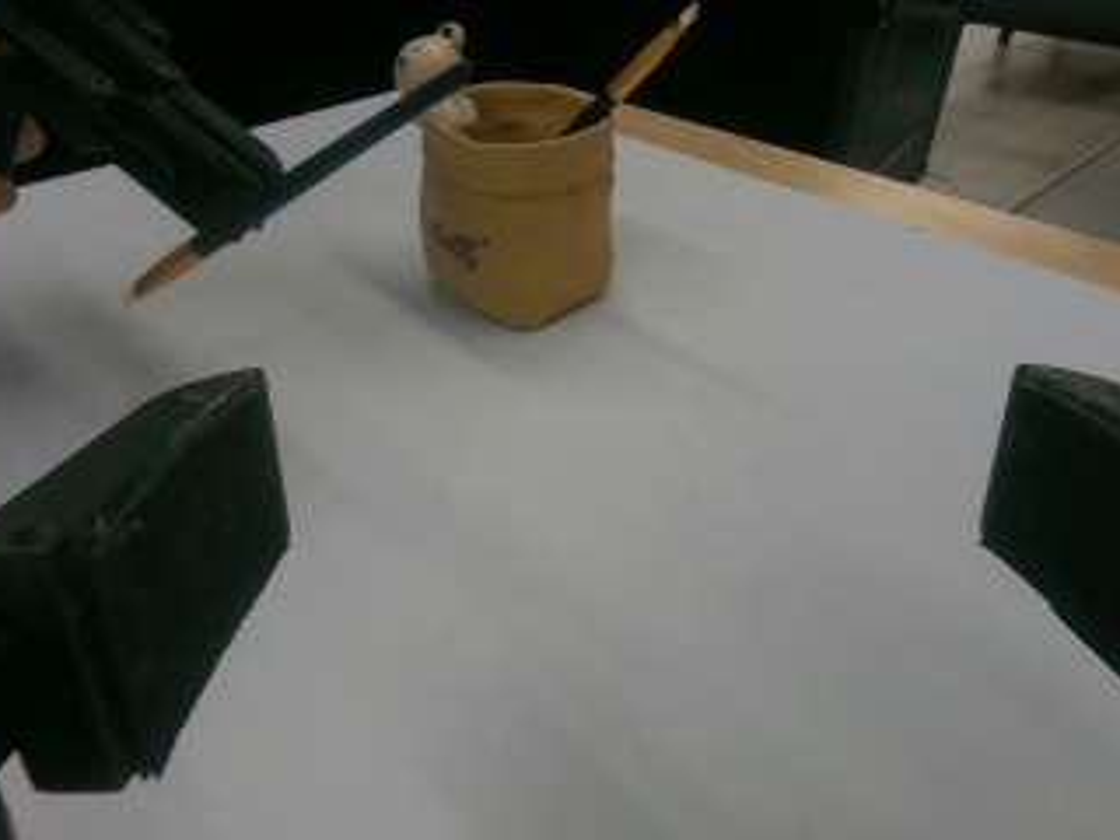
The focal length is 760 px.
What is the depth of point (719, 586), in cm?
21.0
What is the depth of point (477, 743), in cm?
17.6
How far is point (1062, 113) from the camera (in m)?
2.676
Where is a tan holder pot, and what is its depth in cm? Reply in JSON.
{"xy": [516, 183], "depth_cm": 27.2}
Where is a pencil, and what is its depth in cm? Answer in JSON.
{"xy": [327, 162], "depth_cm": 21.3}
